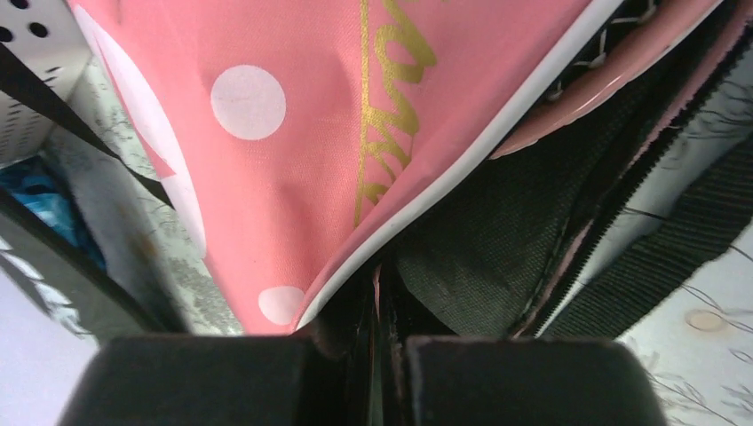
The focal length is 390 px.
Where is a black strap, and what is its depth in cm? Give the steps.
Pixel: (693, 237)
Edges: (648, 235), (688, 277)
Size in the image = sqrt((688 - 648)^2 + (277 - 235)^2) = 58 px
Actual size: about 1.6 cm
Distance = focal length * actual size / size in the image = 390 * 1.6 / 58 = 10.8 cm
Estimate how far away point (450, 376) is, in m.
0.032
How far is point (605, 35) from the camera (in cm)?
8.9
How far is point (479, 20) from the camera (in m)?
0.101
